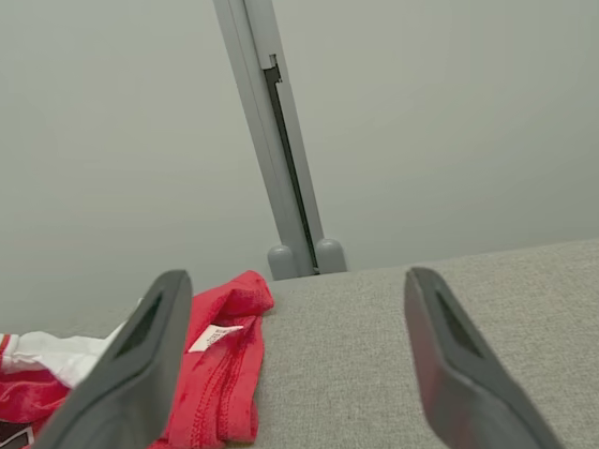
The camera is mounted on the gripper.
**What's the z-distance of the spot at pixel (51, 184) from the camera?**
About 30.0 inches.

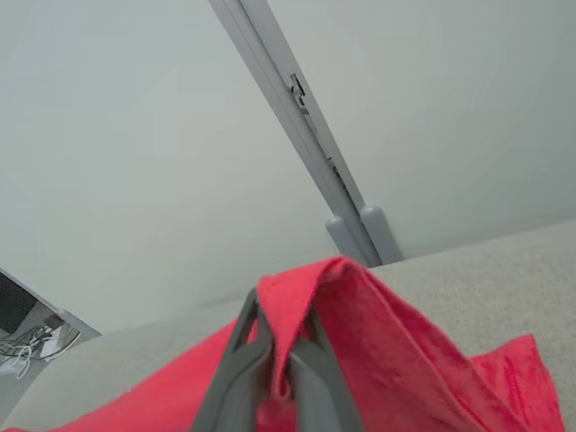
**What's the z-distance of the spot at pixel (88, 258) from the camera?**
About 36.2 inches.

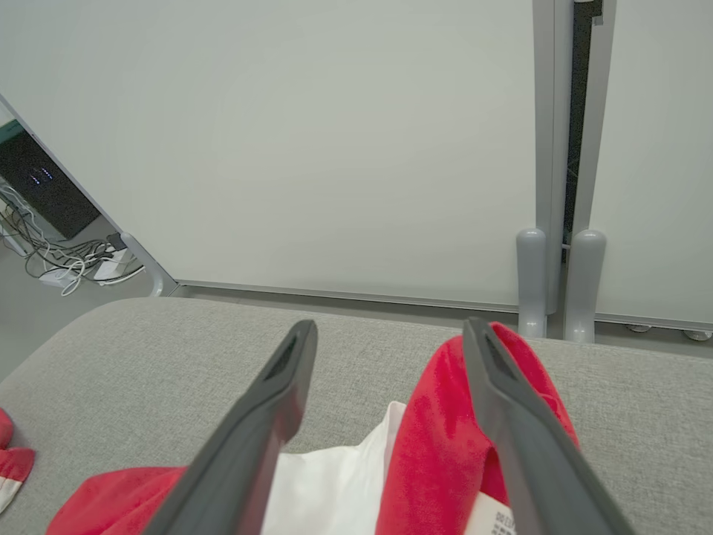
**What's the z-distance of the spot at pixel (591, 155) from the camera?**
About 15.4 inches.

